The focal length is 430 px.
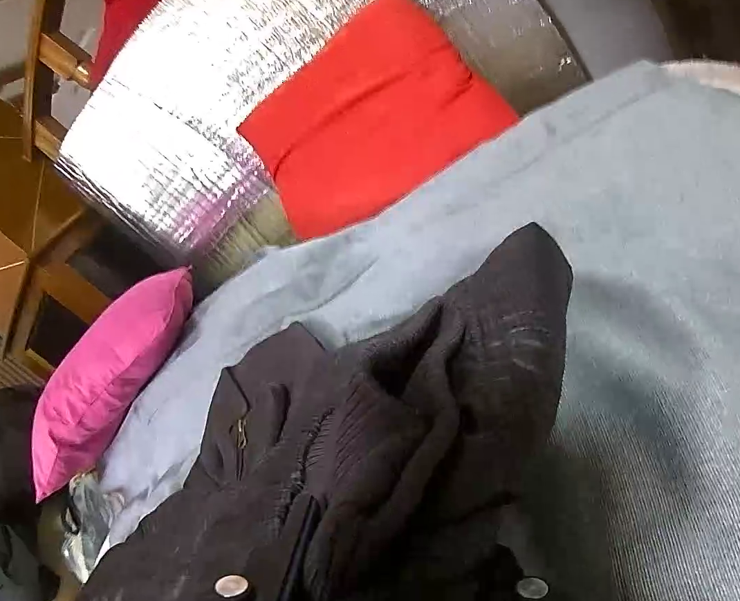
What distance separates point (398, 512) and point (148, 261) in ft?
3.540

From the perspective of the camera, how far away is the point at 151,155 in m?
0.821

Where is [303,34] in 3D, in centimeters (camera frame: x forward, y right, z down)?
(67.7, -12.0, -50.5)

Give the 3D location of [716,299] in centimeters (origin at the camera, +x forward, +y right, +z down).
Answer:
(14.7, 15.6, -1.1)

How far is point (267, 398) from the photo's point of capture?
0.342 m

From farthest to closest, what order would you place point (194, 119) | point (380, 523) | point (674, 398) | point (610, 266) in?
1. point (194, 119)
2. point (610, 266)
3. point (674, 398)
4. point (380, 523)

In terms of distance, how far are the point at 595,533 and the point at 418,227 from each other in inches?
12.87

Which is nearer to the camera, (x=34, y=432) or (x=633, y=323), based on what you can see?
(x=633, y=323)

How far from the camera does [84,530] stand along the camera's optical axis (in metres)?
0.553

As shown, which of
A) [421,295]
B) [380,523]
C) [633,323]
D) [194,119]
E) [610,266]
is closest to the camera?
[380,523]

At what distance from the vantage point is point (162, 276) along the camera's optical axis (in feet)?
2.325

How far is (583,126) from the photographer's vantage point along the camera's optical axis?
356mm

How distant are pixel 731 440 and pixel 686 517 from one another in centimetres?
3.3

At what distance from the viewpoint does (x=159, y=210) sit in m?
0.906

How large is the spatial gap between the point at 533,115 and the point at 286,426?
1.369 ft

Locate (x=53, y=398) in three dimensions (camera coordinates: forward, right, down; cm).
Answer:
(49.9, -47.8, 11.9)

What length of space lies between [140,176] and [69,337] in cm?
42.6

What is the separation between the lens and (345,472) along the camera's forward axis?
3.91 inches

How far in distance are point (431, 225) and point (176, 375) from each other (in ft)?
1.275

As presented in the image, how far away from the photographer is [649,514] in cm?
11.2

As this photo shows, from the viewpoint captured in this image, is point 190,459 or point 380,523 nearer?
point 380,523

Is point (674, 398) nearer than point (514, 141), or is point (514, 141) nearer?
point (674, 398)

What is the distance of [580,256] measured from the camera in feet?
0.739
